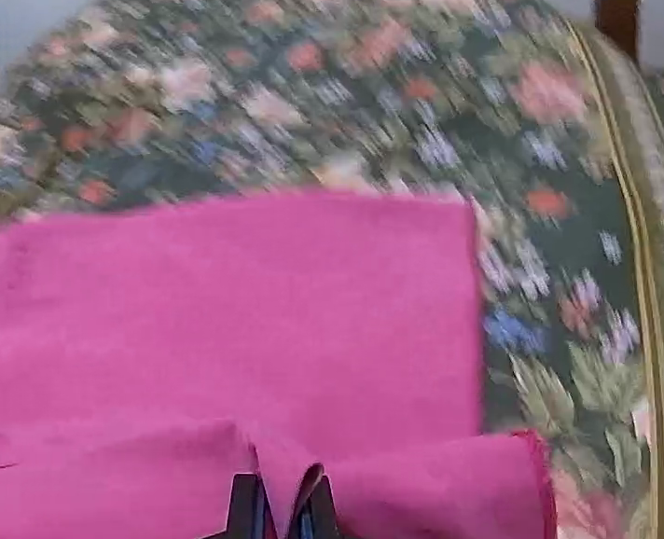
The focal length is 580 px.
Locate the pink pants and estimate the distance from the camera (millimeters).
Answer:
(195, 315), 250 millimeters

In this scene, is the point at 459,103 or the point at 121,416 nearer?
the point at 121,416

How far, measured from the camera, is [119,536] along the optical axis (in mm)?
145

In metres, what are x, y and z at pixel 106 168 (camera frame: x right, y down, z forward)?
(-0.143, -0.069, 0.351)

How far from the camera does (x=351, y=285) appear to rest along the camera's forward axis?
0.252 metres

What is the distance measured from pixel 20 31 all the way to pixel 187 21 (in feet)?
3.774

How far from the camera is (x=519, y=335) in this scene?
9.26 inches

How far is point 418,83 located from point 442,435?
0.242m

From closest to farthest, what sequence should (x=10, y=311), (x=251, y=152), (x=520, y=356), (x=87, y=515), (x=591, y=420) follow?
(x=87, y=515) → (x=591, y=420) → (x=520, y=356) → (x=10, y=311) → (x=251, y=152)

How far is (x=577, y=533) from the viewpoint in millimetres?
174

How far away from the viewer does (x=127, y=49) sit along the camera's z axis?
1.899 feet

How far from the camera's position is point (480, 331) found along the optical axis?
0.234m

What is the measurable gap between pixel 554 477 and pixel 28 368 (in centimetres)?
23.0

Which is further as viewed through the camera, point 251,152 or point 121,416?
point 251,152

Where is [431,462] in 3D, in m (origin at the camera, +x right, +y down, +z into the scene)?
(0.029, 0.054, 0.157)

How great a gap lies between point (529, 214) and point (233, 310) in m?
0.152

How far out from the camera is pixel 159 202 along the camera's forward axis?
1.051ft

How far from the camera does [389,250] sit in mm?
263
